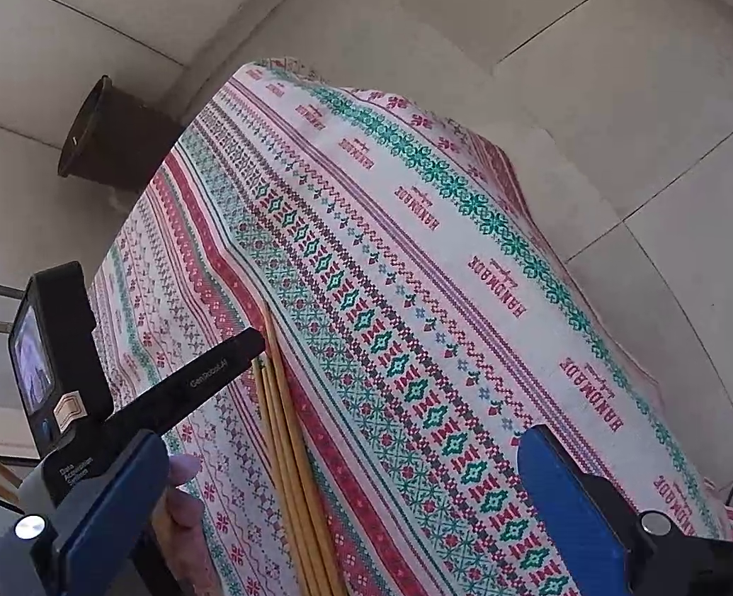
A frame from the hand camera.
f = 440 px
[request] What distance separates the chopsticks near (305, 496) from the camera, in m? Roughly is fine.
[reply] Approximately 0.25 metres.
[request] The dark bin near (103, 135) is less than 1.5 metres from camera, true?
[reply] yes
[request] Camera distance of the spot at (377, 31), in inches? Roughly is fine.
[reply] Roughly 28 inches from the viewpoint.
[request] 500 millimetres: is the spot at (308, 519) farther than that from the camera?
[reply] no
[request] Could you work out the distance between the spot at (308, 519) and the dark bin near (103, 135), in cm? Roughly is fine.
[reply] Looks like 90 centimetres.
